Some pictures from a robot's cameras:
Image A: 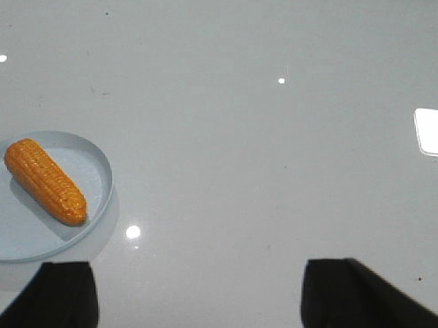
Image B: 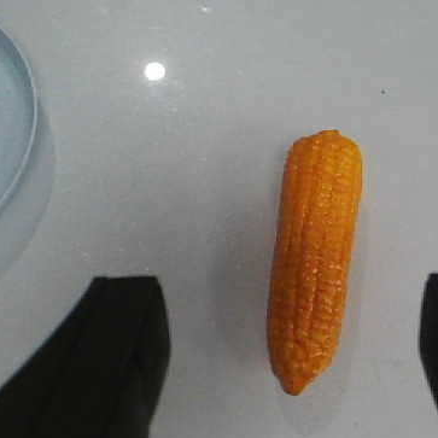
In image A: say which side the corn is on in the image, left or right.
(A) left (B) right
(A) left
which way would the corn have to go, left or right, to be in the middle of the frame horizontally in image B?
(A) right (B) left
(B) left
